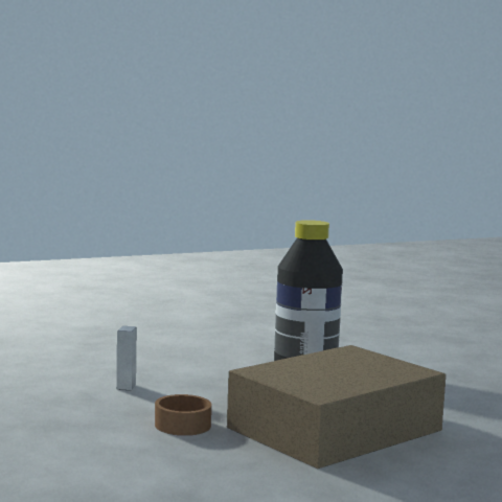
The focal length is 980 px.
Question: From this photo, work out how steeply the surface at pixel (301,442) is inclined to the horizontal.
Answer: 90 degrees.

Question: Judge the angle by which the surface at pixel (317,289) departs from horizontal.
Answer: 89 degrees.

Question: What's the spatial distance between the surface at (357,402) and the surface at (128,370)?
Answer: 215 mm.

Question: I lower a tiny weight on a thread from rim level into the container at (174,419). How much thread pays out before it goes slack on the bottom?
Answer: 15 mm.

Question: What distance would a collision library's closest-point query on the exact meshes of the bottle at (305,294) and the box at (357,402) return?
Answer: 59 mm.

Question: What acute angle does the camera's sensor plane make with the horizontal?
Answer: 80 degrees.

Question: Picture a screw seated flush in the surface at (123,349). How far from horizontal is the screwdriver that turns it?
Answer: 0 degrees.

